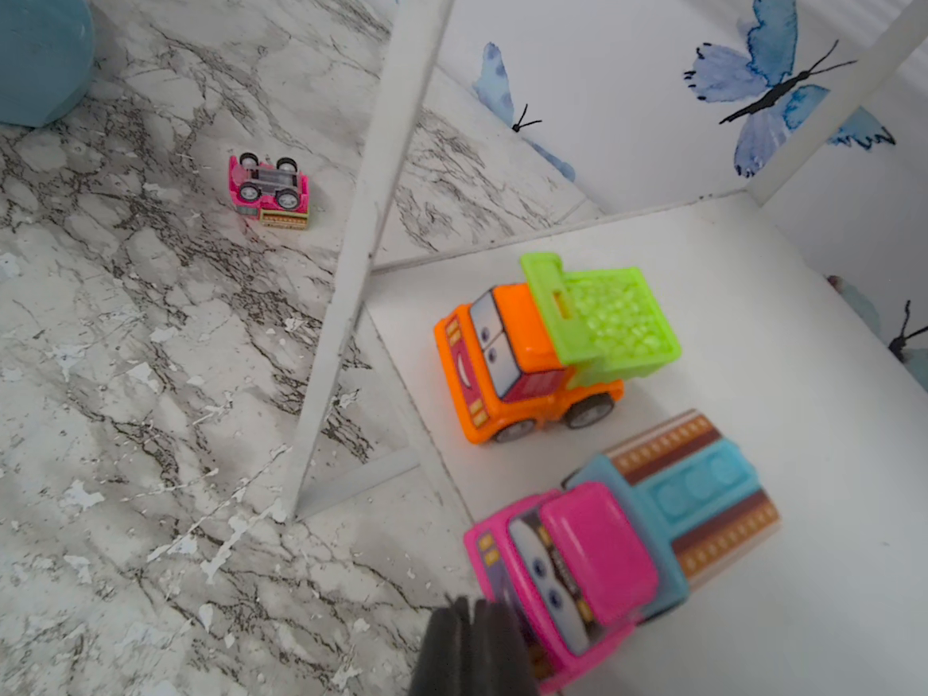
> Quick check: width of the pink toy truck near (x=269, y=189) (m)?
0.05 m
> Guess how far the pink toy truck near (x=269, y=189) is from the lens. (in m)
0.32 m
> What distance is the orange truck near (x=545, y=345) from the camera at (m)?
0.10 m
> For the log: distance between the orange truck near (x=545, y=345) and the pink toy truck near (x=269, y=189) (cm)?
27 cm
